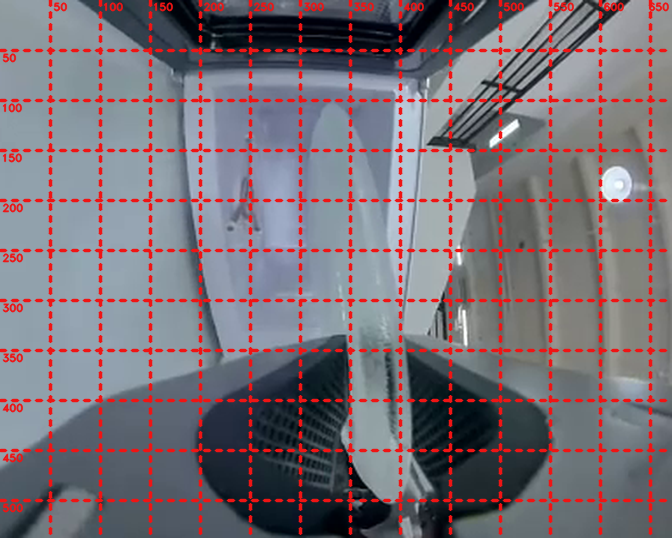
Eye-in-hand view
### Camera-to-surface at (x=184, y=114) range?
0.21m

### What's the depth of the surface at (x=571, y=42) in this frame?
1.55m

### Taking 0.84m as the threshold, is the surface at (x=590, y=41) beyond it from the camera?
Yes

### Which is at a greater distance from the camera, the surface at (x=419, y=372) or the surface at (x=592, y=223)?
The surface at (x=592, y=223)

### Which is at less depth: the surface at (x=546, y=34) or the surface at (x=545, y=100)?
The surface at (x=546, y=34)

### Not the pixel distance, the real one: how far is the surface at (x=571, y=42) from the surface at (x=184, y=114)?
3.81m

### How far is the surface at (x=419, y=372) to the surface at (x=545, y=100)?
4.51m

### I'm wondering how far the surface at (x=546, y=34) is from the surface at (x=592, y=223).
3.43m

